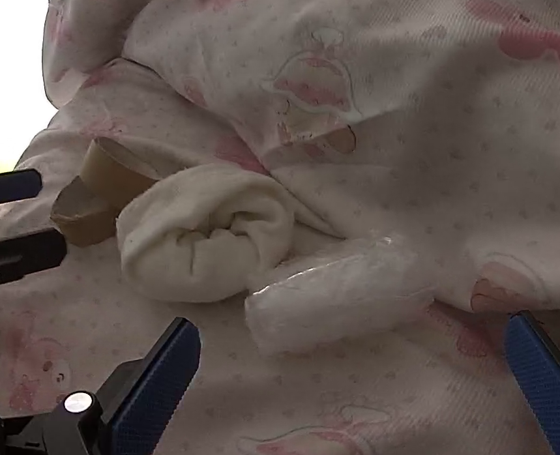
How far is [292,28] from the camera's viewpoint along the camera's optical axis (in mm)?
169

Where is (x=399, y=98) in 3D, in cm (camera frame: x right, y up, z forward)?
(4.3, 4.8, 13.8)

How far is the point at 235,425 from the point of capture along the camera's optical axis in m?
0.12

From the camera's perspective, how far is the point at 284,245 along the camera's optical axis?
0.522ft

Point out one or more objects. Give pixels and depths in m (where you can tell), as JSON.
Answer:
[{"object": "clear plastic wrapper", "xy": [339, 293]}, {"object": "cores", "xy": [92, 201], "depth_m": 0.191}, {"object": "sock", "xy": [209, 240], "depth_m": 0.148}]

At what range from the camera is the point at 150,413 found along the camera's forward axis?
0.09 meters

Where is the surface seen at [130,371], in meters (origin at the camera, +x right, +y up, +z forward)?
(-0.038, -0.035, 0.090)

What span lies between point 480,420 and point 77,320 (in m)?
0.17

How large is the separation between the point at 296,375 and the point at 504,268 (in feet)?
0.26

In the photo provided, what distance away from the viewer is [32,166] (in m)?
0.27

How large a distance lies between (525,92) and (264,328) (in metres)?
0.12

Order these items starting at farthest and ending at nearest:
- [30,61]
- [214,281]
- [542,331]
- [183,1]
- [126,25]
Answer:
[30,61] > [126,25] > [183,1] > [214,281] > [542,331]

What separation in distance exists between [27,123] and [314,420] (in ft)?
5.00

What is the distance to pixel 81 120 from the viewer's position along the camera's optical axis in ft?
0.98

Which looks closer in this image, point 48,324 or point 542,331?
point 542,331

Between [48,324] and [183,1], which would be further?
[183,1]

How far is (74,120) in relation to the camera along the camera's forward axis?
1.001 ft

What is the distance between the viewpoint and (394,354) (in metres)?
0.13
